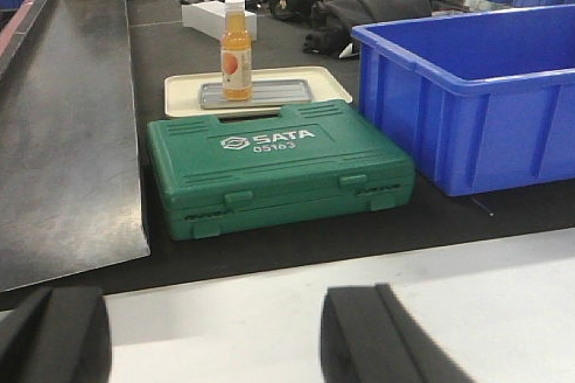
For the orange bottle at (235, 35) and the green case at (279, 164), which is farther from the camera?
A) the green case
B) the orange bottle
B)
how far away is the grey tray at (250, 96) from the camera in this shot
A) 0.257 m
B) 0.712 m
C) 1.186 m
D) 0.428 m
C)
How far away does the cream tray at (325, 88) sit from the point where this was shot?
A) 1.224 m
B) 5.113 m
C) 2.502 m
A)
